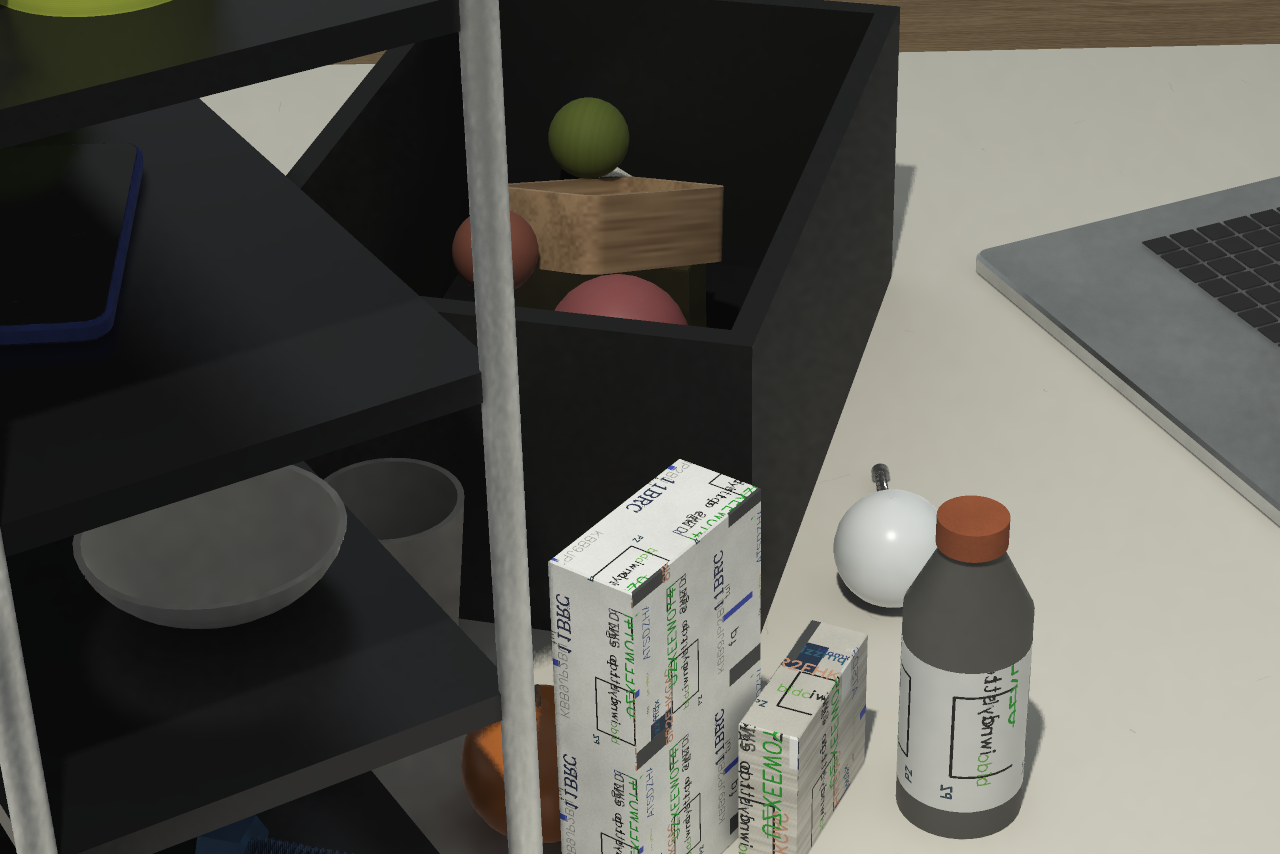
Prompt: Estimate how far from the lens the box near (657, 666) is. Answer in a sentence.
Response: It's 106.1 cm away.

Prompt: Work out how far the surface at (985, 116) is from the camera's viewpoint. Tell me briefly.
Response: Roughly 176.5 cm.

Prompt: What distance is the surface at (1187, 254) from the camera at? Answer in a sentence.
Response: I'd estimate 157.4 cm.

